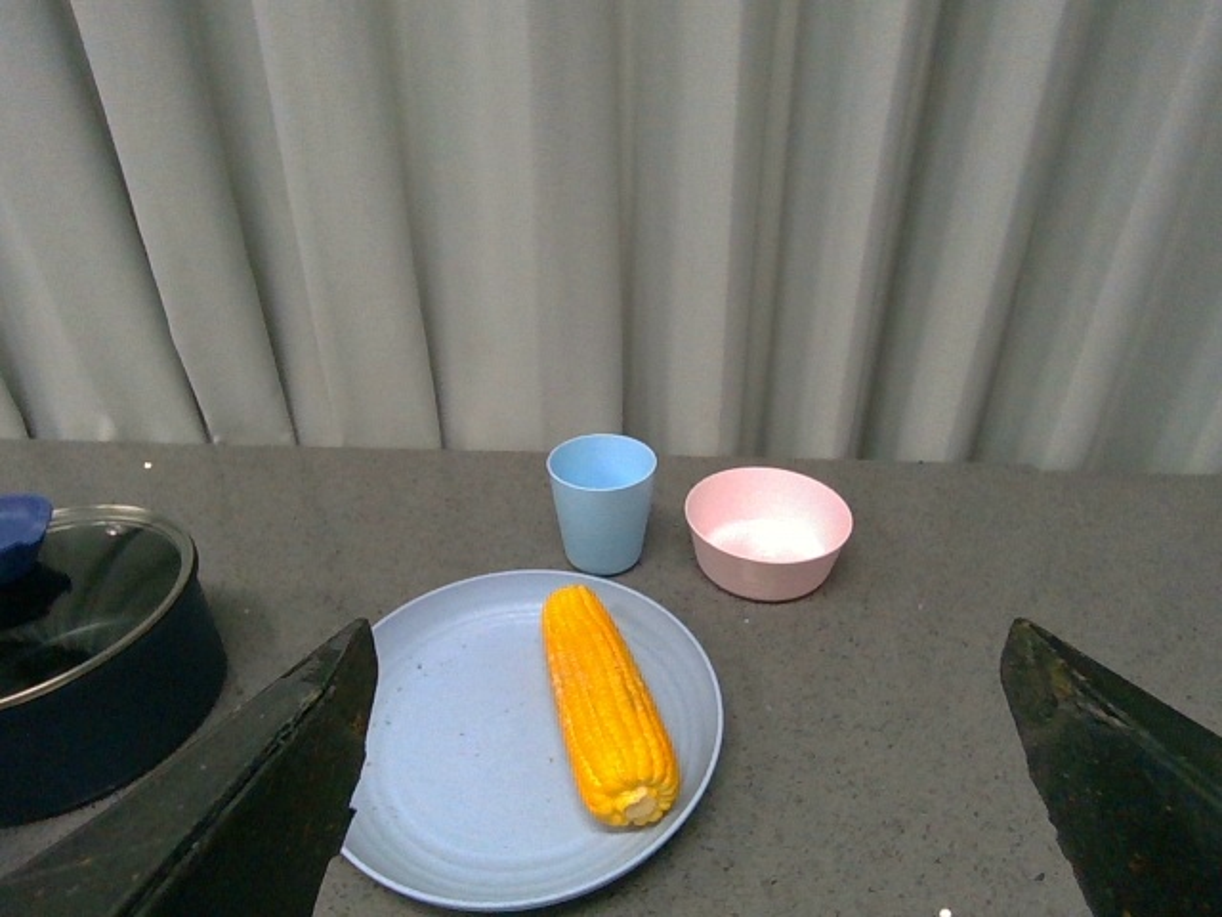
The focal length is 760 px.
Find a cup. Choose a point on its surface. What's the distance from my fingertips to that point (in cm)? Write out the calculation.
Where the fingertips would meet: pixel (672, 639), depth: about 10.0 cm
Cup: pixel (600, 472), depth: about 57.7 cm
Ahead = object depth - fingertip depth = 57.7 - 10.0 = 47.7 cm
Right of the fingertips: about -1.7 cm
Down from the fingertips: about -1.9 cm
Distance = sqrt(ahead^2 + right^2 + down^2) = sqrt(47.7^2 + (-1.7)^2 + (-1.9)^2) = 47.8 cm
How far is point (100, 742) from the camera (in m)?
0.39
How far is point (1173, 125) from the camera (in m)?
0.54
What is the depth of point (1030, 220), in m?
0.61
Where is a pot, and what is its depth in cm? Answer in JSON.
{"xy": [111, 654], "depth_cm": 37.5}
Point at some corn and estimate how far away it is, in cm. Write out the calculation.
Pixel: (621, 753)
Edge pixels: (561, 720), (648, 691)
Apparent span = sqrt((648 - 561)^2 + (720 - 691)^2) = 92 px
Actual span: about 4.8 cm
Distance from the camera = focal length * actual span / apparent span = 760 * 4.8 / 92 = 39.7 cm
